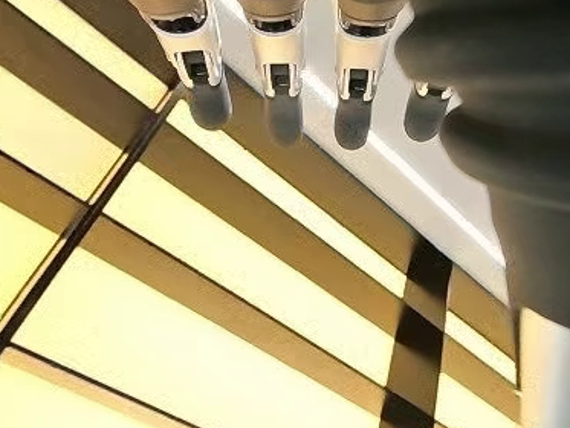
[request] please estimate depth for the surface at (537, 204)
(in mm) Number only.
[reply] 64
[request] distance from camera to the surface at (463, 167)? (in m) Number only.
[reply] 0.072
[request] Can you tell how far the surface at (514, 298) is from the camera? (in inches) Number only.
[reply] 3.1
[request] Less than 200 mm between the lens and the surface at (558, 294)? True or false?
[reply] True.
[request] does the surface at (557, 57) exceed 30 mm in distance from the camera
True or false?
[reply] True.
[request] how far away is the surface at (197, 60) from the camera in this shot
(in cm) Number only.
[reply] 15.2
